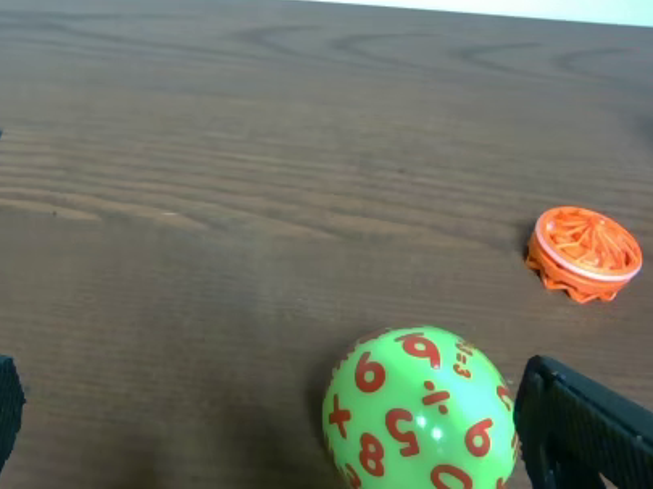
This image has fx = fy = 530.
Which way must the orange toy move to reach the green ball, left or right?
left
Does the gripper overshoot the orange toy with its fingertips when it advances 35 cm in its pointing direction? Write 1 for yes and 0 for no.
1
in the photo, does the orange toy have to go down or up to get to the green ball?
down
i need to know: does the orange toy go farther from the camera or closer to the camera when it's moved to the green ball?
closer
